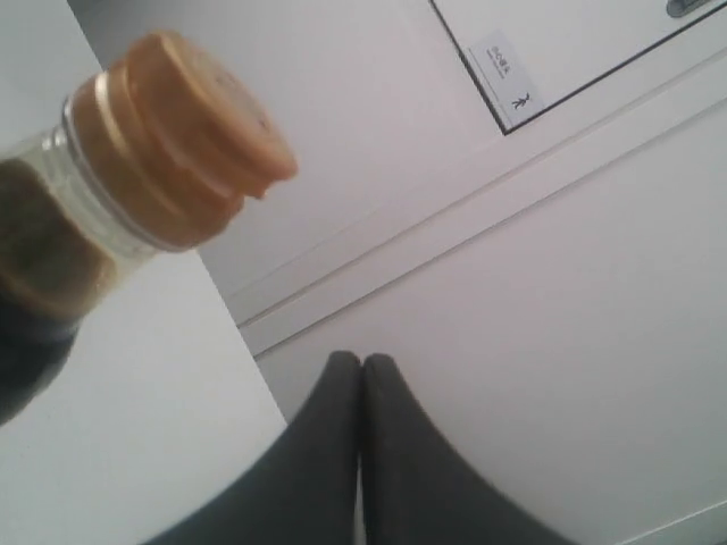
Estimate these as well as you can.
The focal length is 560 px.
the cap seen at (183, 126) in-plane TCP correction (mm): 34 left, then 56 up
